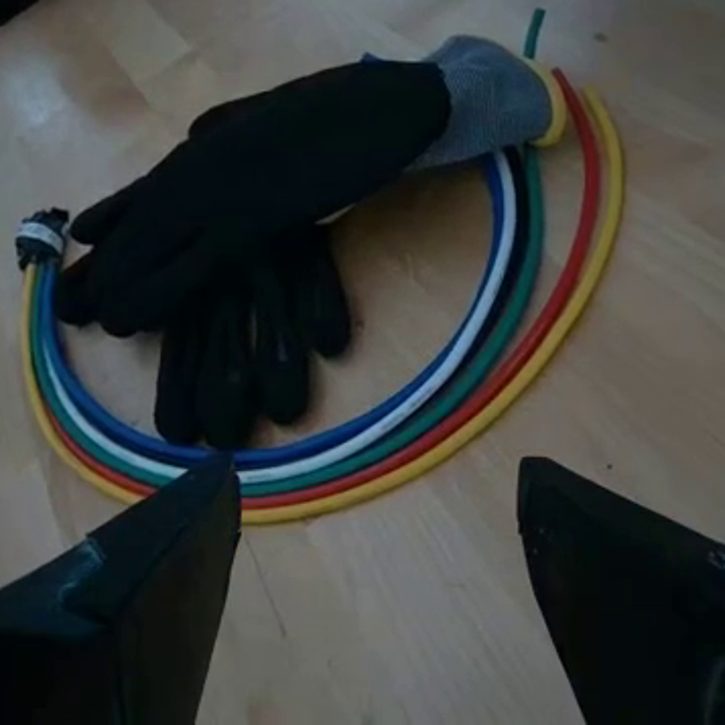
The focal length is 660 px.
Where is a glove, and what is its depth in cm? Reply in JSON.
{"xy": [269, 317], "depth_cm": 26.3}
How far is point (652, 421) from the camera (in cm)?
20.2
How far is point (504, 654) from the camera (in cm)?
18.3
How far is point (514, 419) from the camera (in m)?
0.218
